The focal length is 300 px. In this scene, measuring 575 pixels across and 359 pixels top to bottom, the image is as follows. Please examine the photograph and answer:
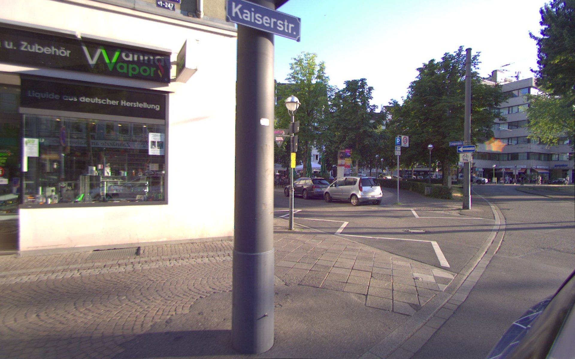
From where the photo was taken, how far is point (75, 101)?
538cm

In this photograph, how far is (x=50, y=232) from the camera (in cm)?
523

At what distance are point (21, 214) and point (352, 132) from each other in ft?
56.6

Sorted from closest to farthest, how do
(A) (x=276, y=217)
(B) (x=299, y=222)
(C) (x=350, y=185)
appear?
(B) (x=299, y=222) → (A) (x=276, y=217) → (C) (x=350, y=185)

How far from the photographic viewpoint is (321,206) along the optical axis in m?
14.8

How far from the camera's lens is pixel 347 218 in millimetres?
11076

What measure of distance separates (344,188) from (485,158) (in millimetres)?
75964

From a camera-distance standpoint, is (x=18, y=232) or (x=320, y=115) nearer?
(x=18, y=232)

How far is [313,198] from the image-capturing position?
20.6 meters

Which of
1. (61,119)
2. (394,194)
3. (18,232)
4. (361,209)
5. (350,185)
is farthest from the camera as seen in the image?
(394,194)

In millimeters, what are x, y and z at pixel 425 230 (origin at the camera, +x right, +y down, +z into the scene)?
(4146, 1535, 8675)

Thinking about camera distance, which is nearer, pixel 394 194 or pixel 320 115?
pixel 394 194

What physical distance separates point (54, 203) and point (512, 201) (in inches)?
836

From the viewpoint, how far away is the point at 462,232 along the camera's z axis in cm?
820

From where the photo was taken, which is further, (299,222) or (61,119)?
(299,222)

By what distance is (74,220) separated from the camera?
5372 mm

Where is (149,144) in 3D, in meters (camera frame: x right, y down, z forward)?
(-2.66, -0.61, 5.90)

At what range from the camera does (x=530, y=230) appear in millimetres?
8499

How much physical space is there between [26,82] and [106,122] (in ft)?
4.64

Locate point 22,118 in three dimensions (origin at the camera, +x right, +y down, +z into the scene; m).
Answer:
(-4.96, -1.06, 5.66)

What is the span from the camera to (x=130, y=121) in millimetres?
5713

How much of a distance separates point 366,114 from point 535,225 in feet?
36.4

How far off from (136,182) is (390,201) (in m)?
13.3
